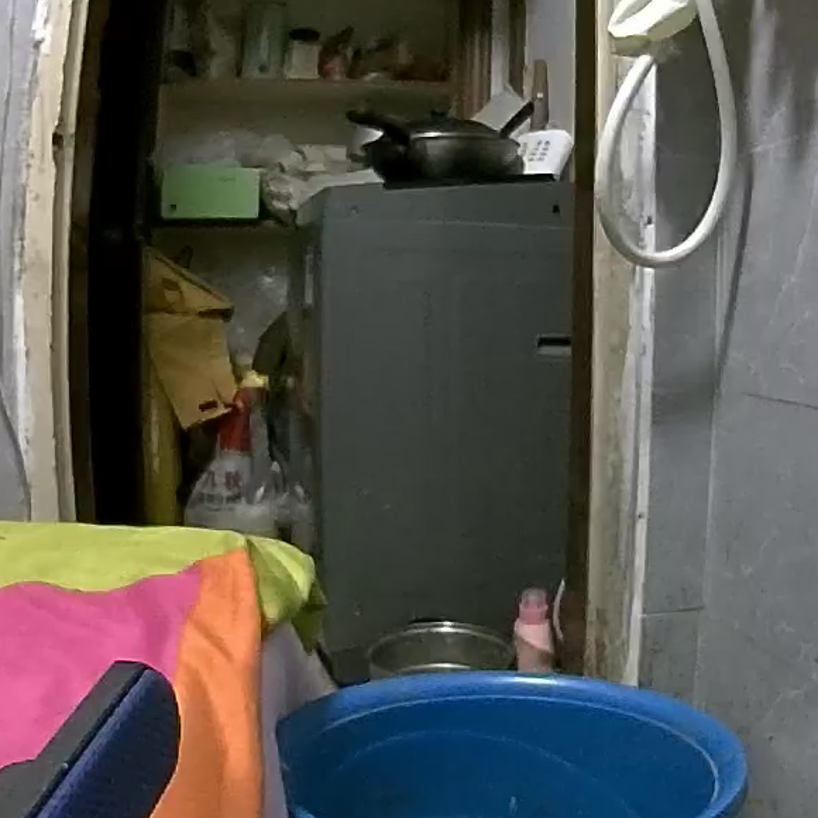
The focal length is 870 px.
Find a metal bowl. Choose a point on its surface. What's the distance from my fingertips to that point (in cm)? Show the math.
Where the fingertips would meet: pixel (536, 656), depth ≈ 12.9 cm
Metal bowl: pixel (432, 645), depth ≈ 129.1 cm
Ahead = object depth - fingertip depth = 129.1 - 12.9 = 116.2 cm
Right of the fingertips ≈ -14.9 cm
Down from the fingertips ≈ 31.1 cm
Straight-line distance = √(ahead² + right² + down²) = √(116.2² + (-14.9)² + 31.1²) = 121.2 cm
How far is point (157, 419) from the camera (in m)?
1.741
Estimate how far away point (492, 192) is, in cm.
136.3
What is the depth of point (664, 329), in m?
1.057
